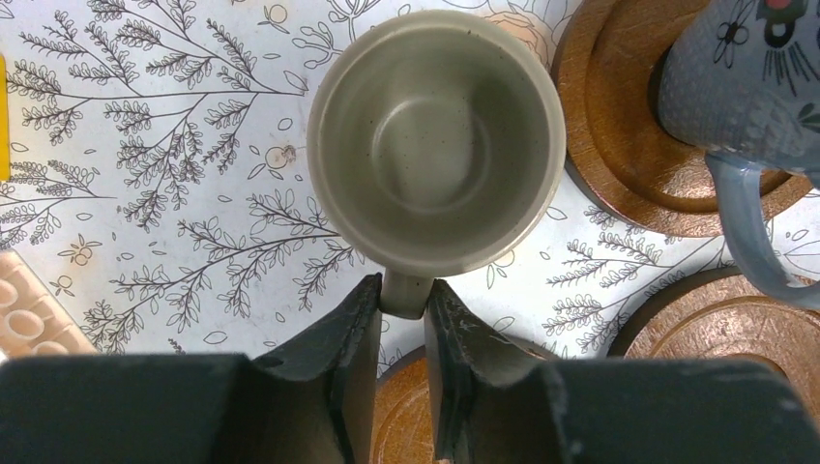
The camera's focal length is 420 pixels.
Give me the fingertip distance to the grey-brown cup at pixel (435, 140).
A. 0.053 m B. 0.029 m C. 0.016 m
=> A. 0.053 m
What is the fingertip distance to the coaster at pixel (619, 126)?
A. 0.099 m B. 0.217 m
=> A. 0.099 m
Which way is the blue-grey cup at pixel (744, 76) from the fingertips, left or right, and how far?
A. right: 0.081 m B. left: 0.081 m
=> A. right: 0.081 m
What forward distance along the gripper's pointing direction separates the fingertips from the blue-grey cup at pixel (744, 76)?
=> 0.011 m
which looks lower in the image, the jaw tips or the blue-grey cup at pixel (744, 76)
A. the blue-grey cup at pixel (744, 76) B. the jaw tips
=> B. the jaw tips
